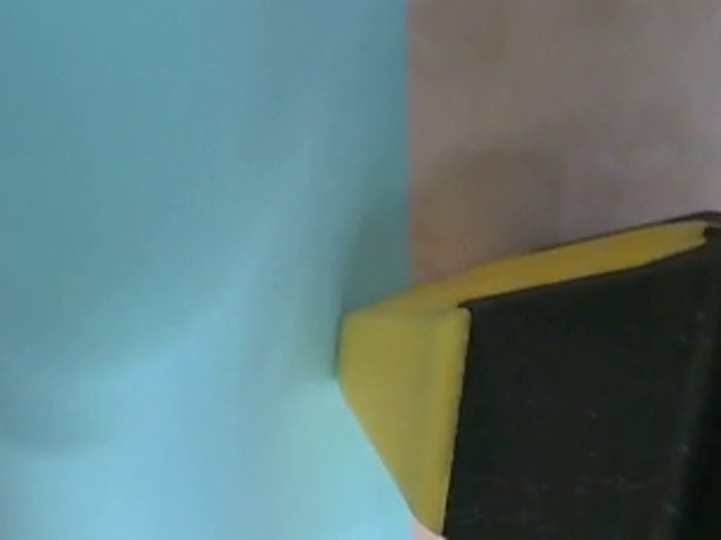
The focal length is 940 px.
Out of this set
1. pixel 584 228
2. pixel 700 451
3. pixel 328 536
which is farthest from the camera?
pixel 584 228

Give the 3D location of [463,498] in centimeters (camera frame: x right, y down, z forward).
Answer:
(1.4, 3.1, 12.5)

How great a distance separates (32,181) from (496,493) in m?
0.078

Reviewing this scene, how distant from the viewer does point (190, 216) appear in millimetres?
147

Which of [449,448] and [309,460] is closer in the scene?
[449,448]

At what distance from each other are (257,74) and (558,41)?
0.209 feet

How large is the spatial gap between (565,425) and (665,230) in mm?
36

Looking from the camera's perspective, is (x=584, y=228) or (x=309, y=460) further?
(x=584, y=228)

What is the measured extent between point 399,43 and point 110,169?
0.055m

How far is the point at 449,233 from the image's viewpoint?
0.576ft

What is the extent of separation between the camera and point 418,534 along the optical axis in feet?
0.613

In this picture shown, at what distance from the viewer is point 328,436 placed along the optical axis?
0.169 m

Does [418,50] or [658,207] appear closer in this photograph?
[418,50]

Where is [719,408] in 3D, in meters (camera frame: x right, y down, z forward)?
(0.044, 0.017, 0.114)

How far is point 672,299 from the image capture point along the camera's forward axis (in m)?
0.112

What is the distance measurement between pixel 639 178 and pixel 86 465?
0.127 m

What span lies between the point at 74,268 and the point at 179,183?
0.068 ft

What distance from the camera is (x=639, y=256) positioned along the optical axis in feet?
0.387

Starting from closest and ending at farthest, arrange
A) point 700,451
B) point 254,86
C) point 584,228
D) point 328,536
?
point 700,451 < point 254,86 < point 328,536 < point 584,228

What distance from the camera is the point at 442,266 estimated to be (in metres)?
0.177

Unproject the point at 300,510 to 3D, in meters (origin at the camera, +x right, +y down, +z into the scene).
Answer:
(-0.011, 0.044, 0.169)

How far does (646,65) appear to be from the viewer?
0.195 meters

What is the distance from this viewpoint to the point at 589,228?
196mm
